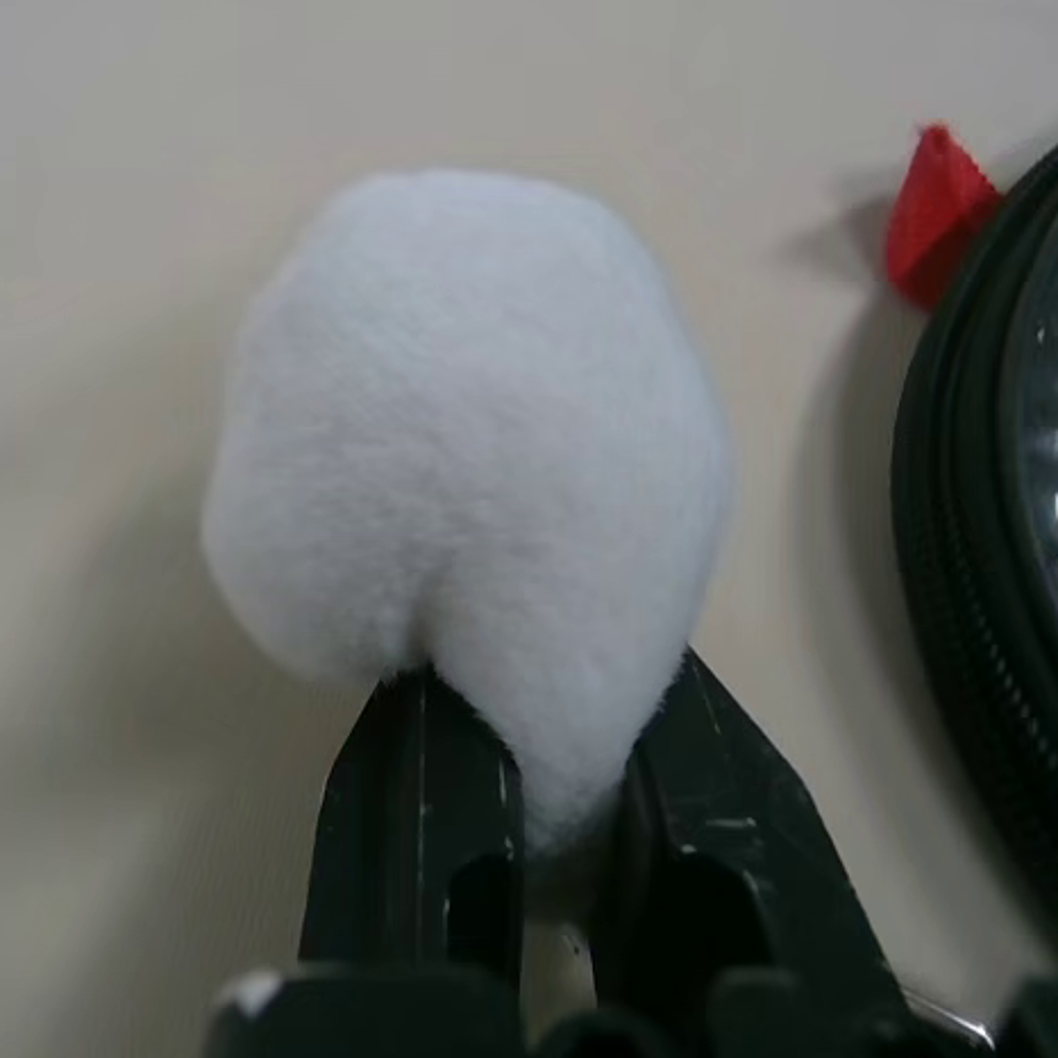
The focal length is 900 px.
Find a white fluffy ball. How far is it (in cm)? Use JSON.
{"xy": [466, 443], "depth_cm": 6.6}
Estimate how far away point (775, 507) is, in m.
0.132
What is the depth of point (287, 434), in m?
0.070
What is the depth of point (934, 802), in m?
0.112
